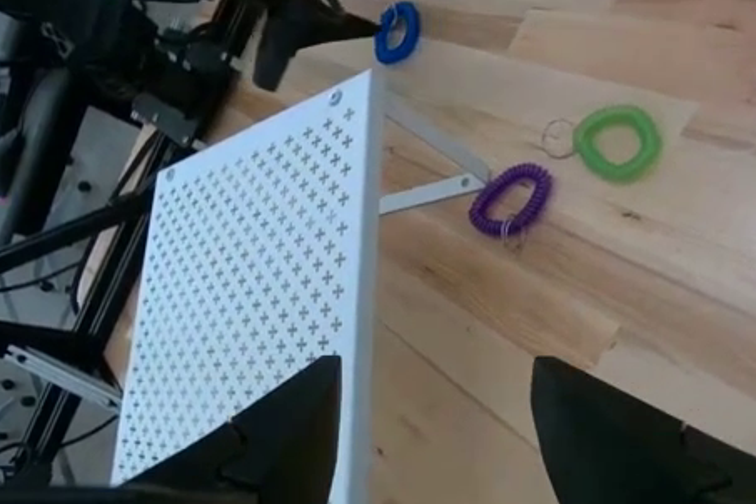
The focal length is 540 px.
From the wrist camera view, how far is the purple coil at pixel (498, 229) from the fingertips?
A: 1.203 metres
B: 0.276 metres
C: 0.576 metres
D: 2.511 metres
B

